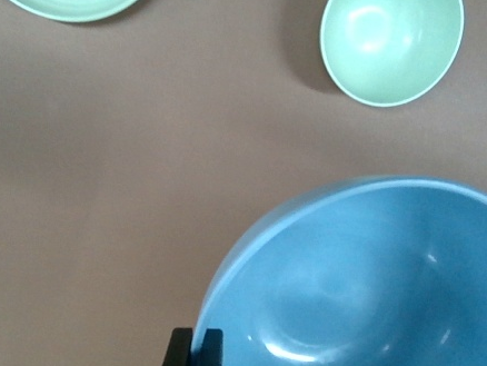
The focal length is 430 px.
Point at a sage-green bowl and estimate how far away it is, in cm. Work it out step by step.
Pixel: (394, 12)
Edge pixels: (328, 1), (456, 53)
Span in the image = sqrt((456 - 328)^2 + (53 - 1)^2) = 138 px
Actual span: about 13.3 cm
Distance = focal length * actual span / span in the image = 430 * 13.3 / 138 = 41.4 cm
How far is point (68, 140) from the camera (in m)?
0.46
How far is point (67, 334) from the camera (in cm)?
54.5
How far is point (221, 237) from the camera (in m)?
0.51
